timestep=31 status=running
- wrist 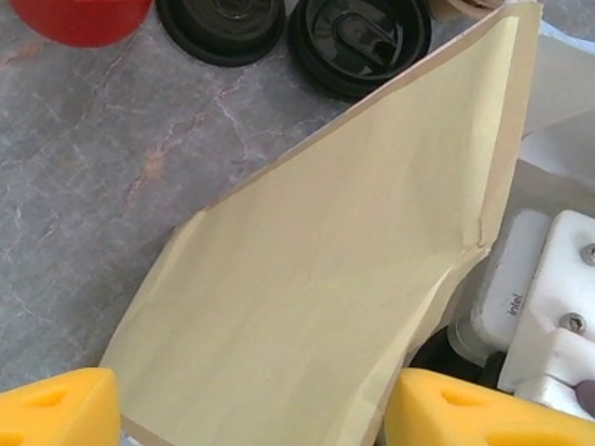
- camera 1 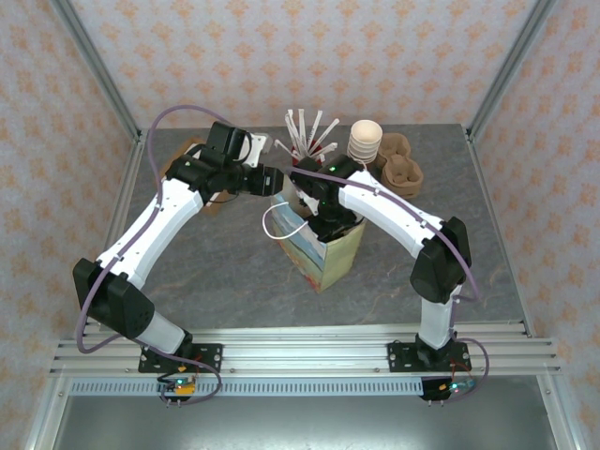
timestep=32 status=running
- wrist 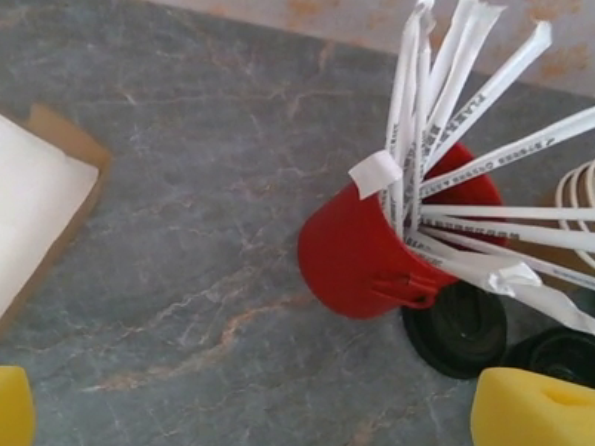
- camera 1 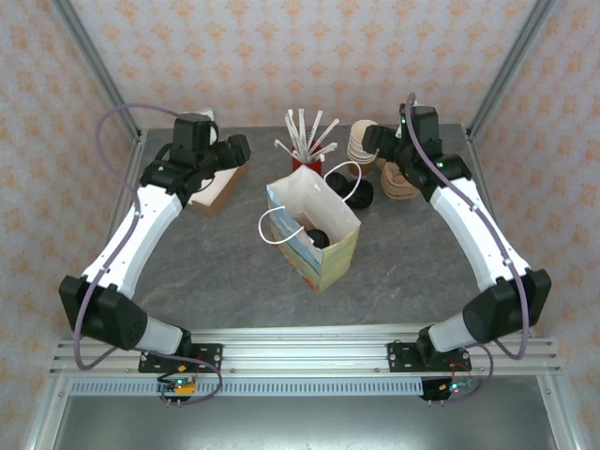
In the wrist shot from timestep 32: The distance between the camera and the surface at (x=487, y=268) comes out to 0.270 m.
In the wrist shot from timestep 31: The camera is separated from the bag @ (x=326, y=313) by 0.117 m.
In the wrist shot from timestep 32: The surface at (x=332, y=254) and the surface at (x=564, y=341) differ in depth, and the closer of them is the surface at (x=332, y=254).
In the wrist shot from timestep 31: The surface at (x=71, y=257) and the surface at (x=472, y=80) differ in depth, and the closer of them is the surface at (x=472, y=80).
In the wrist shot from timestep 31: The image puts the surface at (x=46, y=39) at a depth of 0.329 m.
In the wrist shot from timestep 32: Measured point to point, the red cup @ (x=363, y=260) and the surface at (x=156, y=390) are 0.152 m apart.
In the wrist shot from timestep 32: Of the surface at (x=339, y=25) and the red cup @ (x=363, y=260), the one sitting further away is the surface at (x=339, y=25).
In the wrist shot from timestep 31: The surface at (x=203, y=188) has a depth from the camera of 0.358 m.
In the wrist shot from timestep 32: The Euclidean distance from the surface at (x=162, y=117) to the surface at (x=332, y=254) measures 0.168 m.
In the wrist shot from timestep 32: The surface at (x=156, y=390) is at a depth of 0.364 m.
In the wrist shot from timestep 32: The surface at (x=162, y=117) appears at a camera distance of 0.439 m.
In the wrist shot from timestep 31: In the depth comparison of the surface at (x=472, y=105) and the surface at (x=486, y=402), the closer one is the surface at (x=486, y=402).
